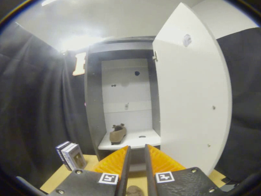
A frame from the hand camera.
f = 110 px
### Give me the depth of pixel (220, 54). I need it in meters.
It's 0.130 m away.

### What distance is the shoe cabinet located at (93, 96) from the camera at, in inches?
Close to 21.7 in.

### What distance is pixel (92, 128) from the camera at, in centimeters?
Around 46.2 cm.

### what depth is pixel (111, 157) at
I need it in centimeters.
Its depth is about 10.1 cm.

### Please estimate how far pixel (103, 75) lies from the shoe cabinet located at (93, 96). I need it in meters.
Looks like 0.293 m.

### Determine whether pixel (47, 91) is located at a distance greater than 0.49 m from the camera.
Yes

